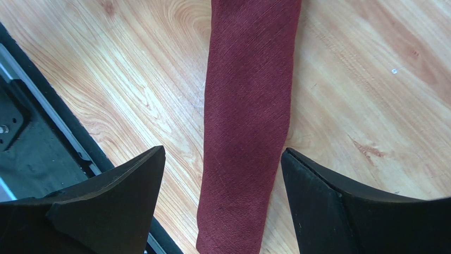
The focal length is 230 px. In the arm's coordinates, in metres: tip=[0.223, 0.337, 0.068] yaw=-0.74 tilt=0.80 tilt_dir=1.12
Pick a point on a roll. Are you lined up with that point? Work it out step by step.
Roll: pixel (248, 116)
Where the gripper would land if it went straight down: (230, 145)
Gap right in the image ~ 0.013 m
Gap up in the image ~ 0.021 m
Image right, in the arm's axes = (cos(yaw), sin(yaw)) = (cos(-0.74), sin(-0.74)) = (0.738, -0.674)
Image up, in the arm's axes = (-sin(yaw), cos(yaw)) = (0.674, 0.738)
Move = gap right * image right + gap up * image up = 0.013 * (0.738, -0.674) + 0.021 * (0.674, 0.738) = (0.024, 0.007) m
Target = tip + move = (0.223, 0.337) + (0.024, 0.007) = (0.247, 0.344) m
Length of the move = sqrt(0.024**2 + 0.007**2) = 0.025 m
Lined up (within 0.02 m)? 0.025 >= 0.02, so no
